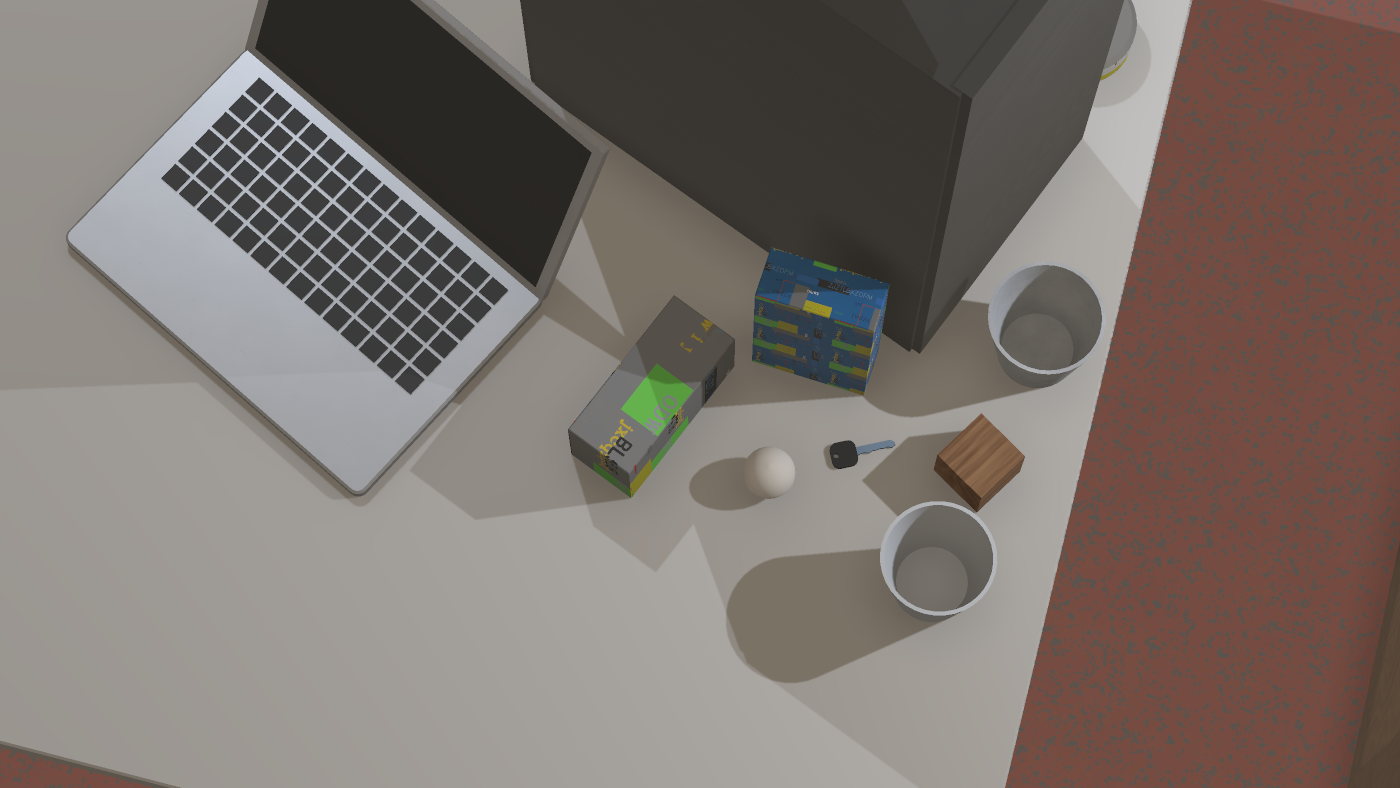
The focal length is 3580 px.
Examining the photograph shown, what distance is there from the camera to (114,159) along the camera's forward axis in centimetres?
279.9

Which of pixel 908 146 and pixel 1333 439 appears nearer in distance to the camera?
pixel 908 146

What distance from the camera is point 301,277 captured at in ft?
9.052

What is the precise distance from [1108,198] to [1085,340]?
0.445 ft

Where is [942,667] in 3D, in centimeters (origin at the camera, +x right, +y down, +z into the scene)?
(18.2, 20.5, 269.0)

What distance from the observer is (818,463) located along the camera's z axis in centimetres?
273.3

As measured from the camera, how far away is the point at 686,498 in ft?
8.942

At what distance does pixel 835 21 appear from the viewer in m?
2.237

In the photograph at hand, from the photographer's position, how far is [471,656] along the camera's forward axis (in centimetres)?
269.3

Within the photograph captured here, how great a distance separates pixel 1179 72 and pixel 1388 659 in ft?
2.043

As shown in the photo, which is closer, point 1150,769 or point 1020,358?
point 1020,358

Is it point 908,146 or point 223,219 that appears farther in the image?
point 223,219

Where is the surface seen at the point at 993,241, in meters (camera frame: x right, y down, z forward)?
(0.223, -0.116, 2.720)

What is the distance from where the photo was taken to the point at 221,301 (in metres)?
2.755

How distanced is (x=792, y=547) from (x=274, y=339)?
1.404ft

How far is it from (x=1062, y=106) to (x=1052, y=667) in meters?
0.867

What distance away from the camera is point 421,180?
2.762 metres
